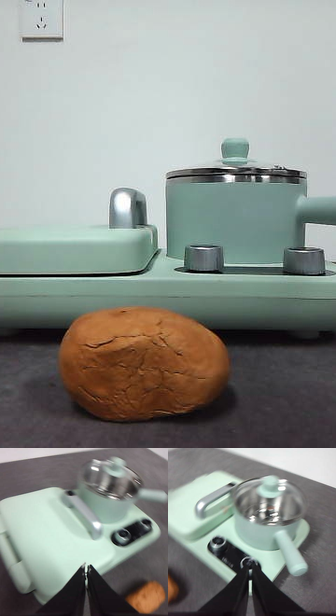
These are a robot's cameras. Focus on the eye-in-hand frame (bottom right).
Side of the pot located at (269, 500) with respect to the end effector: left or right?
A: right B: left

A

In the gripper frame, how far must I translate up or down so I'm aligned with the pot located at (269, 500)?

0.7 cm up

